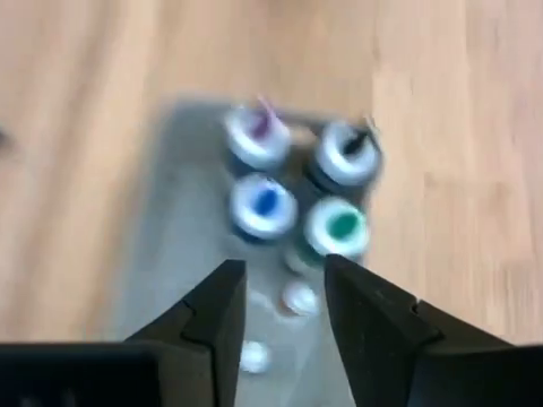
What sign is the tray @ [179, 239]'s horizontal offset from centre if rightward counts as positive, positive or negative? negative
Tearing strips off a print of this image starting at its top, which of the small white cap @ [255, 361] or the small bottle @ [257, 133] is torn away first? the small bottle
